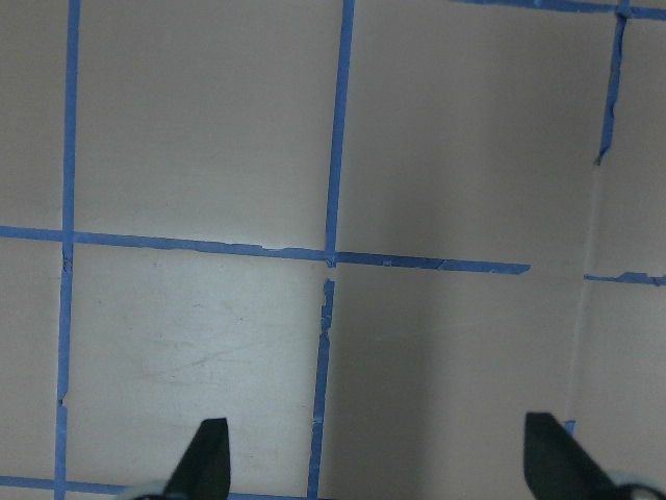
[request] The point at (8, 246) is less than 810 millimeters from camera, true? Return a boolean.
[reply] True
[request] What depth does the camera see the point at (408, 94) at? I need it in millimeters.
[reply] 435
[request] Estimate how far from the lens the point at (74, 116) is. I need it in millimeters.
[reply] 432
[request] depth from camera for the point at (184, 399)
I need it in millimeters.
[reply] 456
[request] What is the distance between the point at (408, 94) and the point at (184, 399), measured point to point? I need it in millimeters.
[reply] 351
[request] So how far away from us is the point at (102, 458) in this picture? I need it in millimeters.
[reply] 460
[request] Could you estimate how far the point at (31, 408) is from the camera? I need it in millimeters.
[reply] 455
[request] What's the depth to the point at (84, 304)? I need it in millimeters.
[reply] 447
